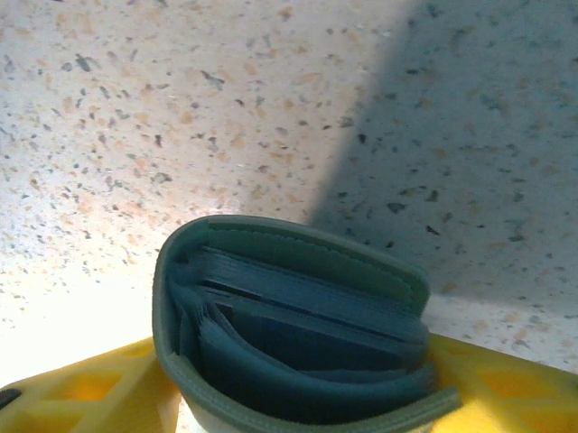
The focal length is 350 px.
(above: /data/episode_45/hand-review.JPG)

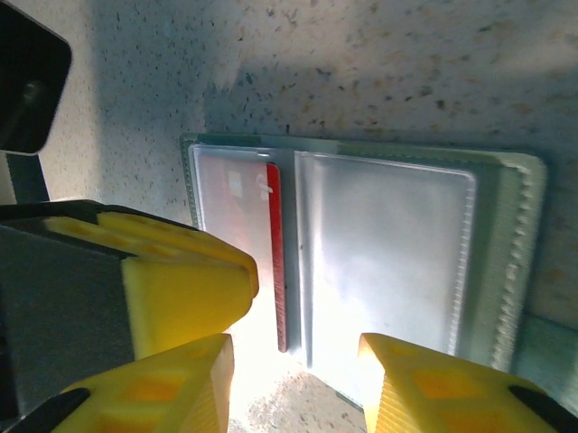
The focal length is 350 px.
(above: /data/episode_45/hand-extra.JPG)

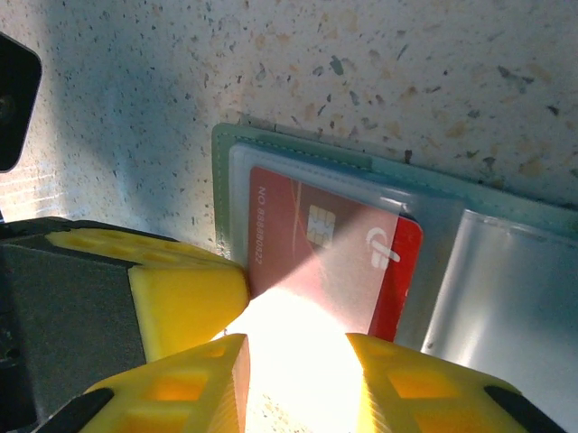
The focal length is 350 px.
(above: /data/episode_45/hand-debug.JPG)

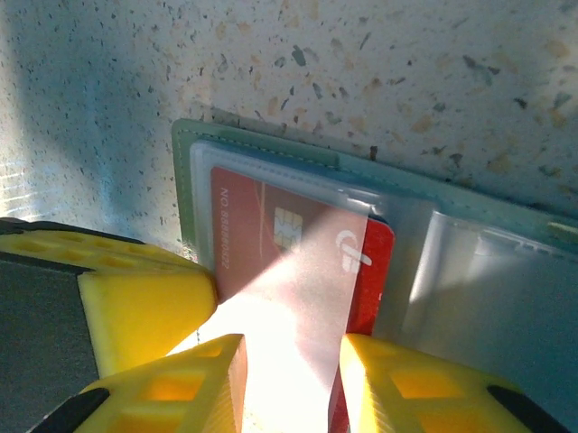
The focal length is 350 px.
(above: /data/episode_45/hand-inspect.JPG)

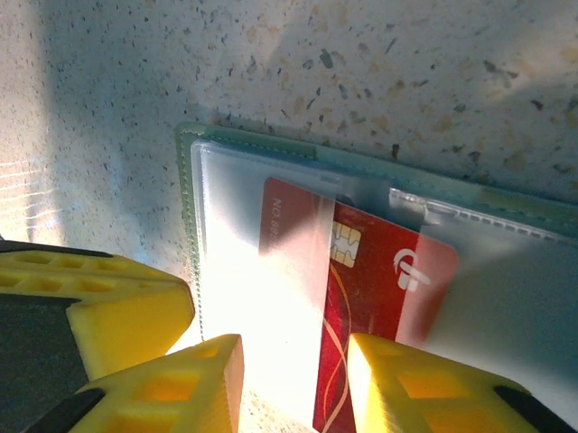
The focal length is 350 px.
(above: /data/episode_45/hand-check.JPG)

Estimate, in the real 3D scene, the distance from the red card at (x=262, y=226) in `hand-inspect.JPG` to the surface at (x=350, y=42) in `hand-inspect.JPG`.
0.05 m
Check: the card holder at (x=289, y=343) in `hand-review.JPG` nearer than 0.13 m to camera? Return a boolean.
true
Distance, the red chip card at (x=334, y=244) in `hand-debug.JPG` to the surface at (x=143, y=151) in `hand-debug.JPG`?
0.12 m
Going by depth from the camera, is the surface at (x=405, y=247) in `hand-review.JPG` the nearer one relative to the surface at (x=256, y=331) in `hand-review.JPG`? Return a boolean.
false
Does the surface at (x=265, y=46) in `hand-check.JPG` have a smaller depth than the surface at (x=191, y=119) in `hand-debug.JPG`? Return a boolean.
true
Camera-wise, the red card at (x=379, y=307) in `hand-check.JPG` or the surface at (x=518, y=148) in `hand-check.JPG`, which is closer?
the surface at (x=518, y=148) in `hand-check.JPG`
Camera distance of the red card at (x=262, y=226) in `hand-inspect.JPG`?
0.10 m
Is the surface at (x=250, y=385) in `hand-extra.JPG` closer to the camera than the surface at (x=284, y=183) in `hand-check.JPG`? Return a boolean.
false
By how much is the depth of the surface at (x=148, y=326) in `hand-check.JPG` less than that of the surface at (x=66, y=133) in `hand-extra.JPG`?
0.28 m
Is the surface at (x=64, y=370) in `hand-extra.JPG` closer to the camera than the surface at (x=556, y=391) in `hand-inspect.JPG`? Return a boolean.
false
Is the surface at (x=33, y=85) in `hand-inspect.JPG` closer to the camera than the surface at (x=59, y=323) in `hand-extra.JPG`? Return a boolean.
false
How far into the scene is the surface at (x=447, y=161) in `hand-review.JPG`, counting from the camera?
0.09 m
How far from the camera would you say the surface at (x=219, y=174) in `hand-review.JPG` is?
0.11 m
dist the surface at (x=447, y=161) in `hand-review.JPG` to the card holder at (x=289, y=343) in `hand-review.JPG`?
0.06 m
